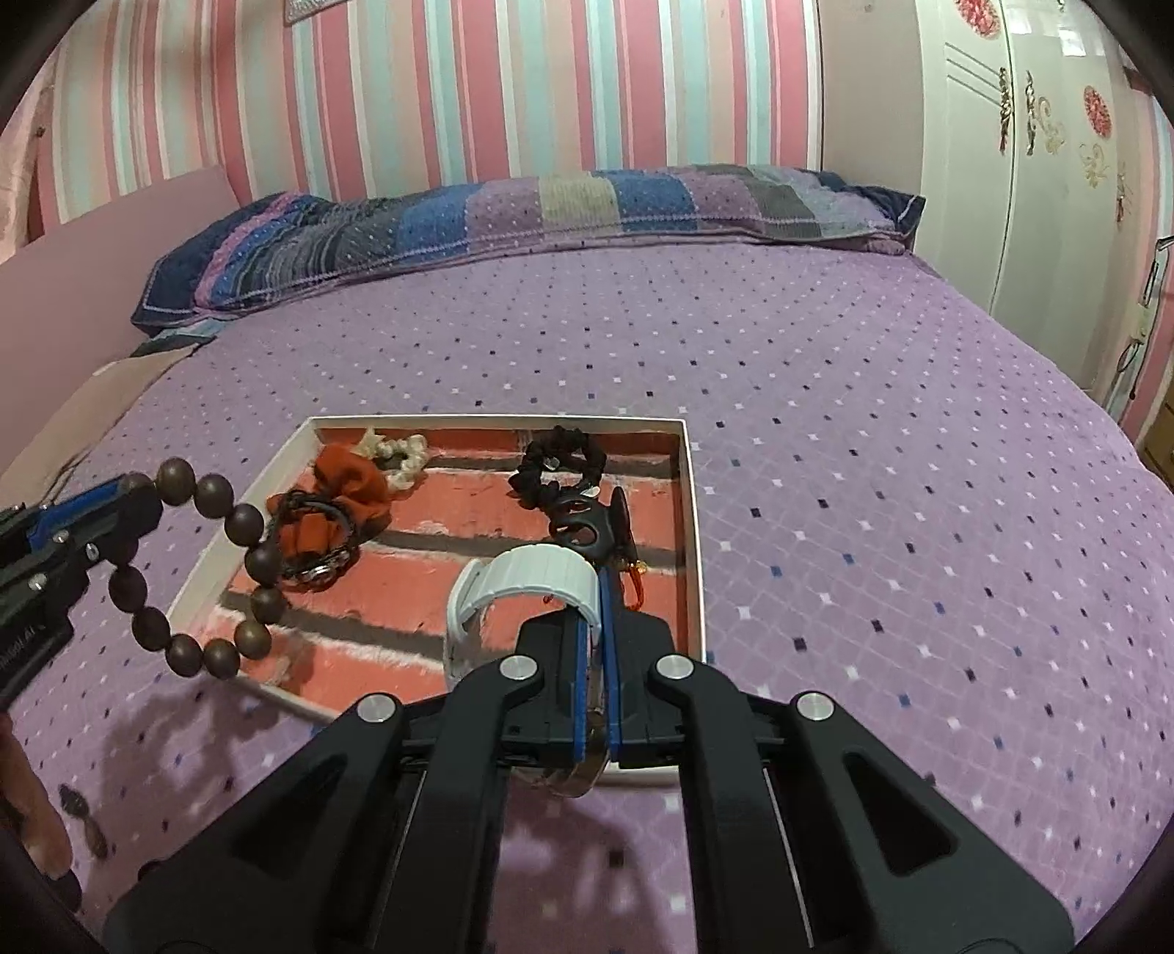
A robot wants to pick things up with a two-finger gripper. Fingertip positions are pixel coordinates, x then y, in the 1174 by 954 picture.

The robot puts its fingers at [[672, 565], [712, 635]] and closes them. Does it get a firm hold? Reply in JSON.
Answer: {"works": false, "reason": "finger_hits_object"}

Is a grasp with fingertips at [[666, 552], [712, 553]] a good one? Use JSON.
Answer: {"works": true}

